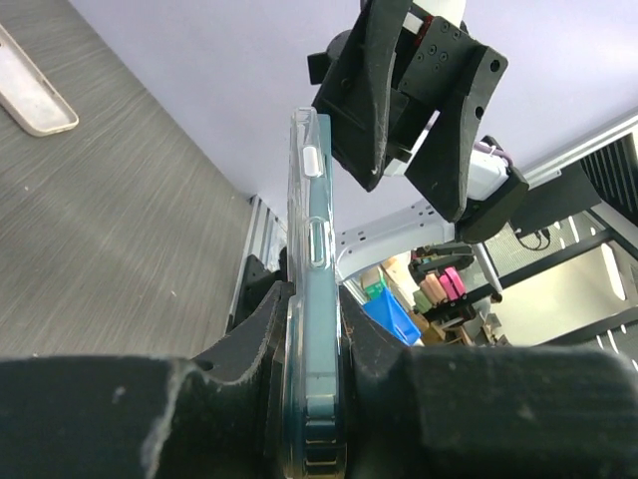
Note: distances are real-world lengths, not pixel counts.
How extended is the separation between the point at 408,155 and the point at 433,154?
33 mm

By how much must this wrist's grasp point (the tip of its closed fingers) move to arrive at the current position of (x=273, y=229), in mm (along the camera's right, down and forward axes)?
(-100, -46, 723)

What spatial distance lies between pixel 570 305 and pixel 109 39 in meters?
5.014

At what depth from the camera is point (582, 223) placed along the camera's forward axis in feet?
16.303

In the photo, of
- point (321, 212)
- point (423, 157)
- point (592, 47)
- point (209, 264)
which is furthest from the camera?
point (592, 47)

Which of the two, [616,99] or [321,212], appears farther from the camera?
[616,99]

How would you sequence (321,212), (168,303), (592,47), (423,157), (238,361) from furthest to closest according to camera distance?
(592,47)
(168,303)
(423,157)
(321,212)
(238,361)

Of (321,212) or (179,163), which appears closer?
(321,212)

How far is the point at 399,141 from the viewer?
0.975 ft

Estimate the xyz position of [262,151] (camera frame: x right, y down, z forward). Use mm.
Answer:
(-120, -189, 818)

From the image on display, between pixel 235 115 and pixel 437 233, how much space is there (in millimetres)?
462

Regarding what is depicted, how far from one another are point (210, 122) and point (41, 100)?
34.5cm

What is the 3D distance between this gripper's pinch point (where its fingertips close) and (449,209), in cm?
12.9

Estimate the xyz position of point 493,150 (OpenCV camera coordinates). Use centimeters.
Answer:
(22.5, -11.8, 50.4)

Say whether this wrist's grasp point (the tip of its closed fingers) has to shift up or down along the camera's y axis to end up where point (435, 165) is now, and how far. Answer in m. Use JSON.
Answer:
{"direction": "up", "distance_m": 0.070}

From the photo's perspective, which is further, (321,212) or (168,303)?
(168,303)

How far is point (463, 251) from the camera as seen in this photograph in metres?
1.510

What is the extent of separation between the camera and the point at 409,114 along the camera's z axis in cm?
28.5

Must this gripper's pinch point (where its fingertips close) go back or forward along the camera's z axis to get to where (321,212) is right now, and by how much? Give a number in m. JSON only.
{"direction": "back", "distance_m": 0.029}

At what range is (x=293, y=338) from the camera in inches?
3.74

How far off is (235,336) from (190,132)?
0.731 meters

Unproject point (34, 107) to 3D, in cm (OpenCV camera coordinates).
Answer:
(-32.4, -15.2, 43.9)

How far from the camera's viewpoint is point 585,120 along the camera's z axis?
802mm

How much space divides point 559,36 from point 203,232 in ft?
2.379

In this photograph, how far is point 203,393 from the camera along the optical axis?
0.131ft

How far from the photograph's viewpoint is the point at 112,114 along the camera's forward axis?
1.857 feet

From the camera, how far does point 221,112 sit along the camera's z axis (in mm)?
764
